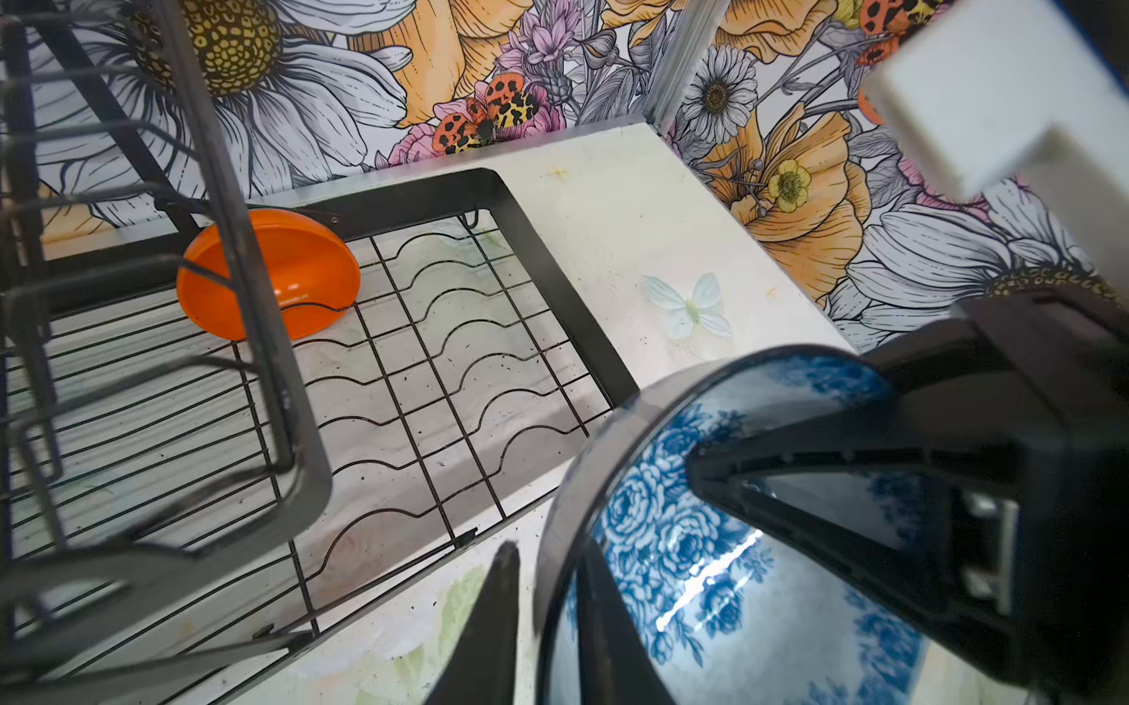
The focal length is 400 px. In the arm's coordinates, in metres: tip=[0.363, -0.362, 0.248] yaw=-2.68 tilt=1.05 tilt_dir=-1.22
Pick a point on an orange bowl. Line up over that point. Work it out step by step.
Orange bowl: at (311, 262)
Spot straight below the gripper: (547, 568)
Offset right in the picture: about -0.157 m
Offset up in the picture: about 0.211 m
Picture right, in the arm's axes = (cos(yaw), sin(yaw)) = (cos(-2.68), sin(-2.68)) = (-0.895, -0.445)
Picture up, in the arm's axes = (-sin(yaw), cos(yaw)) = (0.445, -0.895)
Move = offset right * picture right + offset up * picture up = -0.157 * (-0.895, -0.445) + 0.211 * (0.445, -0.895) = (0.234, -0.119) m
Target = tip + move = (0.363, -0.362) + (0.234, -0.119) = (0.597, -0.481) m
Distance to move = sqrt(0.234^2 + (-0.119)^2) = 0.263 m
Lined up already (within 0.02 m)? 0.263 >= 0.02, so no
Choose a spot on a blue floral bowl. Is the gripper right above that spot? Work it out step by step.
Blue floral bowl: at (754, 627)
Spot straight below the gripper: (547, 568)
Offset right in the picture: about 0.073 m
Offset up in the picture: about -0.013 m
Picture right, in the arm's axes = (cos(yaw), sin(yaw)) = (cos(-2.68), sin(-2.68)) = (-0.895, -0.445)
Picture up, in the arm's axes = (-sin(yaw), cos(yaw)) = (0.445, -0.895)
Move = offset right * picture right + offset up * picture up = 0.073 * (-0.895, -0.445) + (-0.013) * (0.445, -0.895) = (-0.071, -0.021) m
Target = tip + move = (0.363, -0.362) + (-0.071, -0.021) = (0.292, -0.383) m
Distance to move = sqrt((-0.071)^2 + (-0.021)^2) = 0.074 m
Lined up (within 0.02 m)? 0.074 >= 0.02, so no
